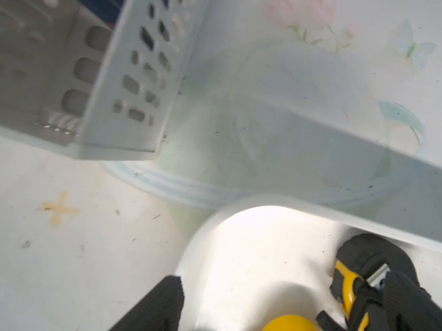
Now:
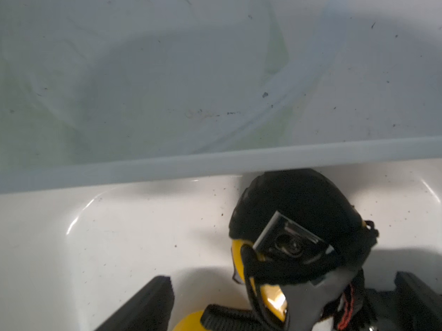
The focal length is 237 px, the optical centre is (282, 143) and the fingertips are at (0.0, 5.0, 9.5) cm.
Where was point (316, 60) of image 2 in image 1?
[402, 179]
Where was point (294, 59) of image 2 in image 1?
[392, 173]
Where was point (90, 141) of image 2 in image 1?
[260, 172]
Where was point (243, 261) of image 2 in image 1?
[354, 288]
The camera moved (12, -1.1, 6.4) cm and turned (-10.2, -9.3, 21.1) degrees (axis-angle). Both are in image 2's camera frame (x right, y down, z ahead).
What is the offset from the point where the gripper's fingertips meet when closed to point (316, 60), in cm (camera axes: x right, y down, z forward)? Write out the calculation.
In image 1: (402, 179)
Lens distortion: small
With the camera's turn undone = (402, 179) rotated by (10.2, 9.3, -21.1) degrees = (453, 81)
Shift in x = 453 − 316 = 137 px
Pixels from centre = 453 − 282 = 171 px
Depth = (focal length × move right − pixels from centre × move ahead) / shift = (237 × 12 − 171 × 6.4) / 137 = (2844 − 1094.4) / 137 = 1749.6 / 137 = 12.8 cm
Right of the camera ≈ 1.8 cm
Down from the camera ≈ -4.2 cm
Offset = (right, down, depth) − fingertips = (1.8, -4.2, 12.8) − (0.0, 5.0, 9.5) = (1.8, -9.2, 3.3) cm
Would closing now pinch that exact spot? no
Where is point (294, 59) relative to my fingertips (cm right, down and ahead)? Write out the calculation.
In image 1: (392, 173)
Lens distortion: small
With the camera's turn undone = (392, 173) rotated by (10.2, 9.3, -21.1) degrees = (439, 79)
Shift in x = 439 − 294 = 145 px
Pixels from centre = 439 − 282 = 157 px
Depth = (focal length × move right − pixels from centre × move ahead) / shift = (237 × 12 − 157 × 6.4) / 145 = (2844 − 1004.8) / 145 = 1839.2 / 145 = 12.7 cm
Right of the camera ≈ 0.7 cm
Down from the camera ≈ -4.2 cm
Offset = (right, down, depth) − fingertips = (0.7, -4.2, 12.7) − (0.0, 5.0, 9.5) = (0.7, -9.2, 3.2) cm
Would closing now pinch that exact spot? no
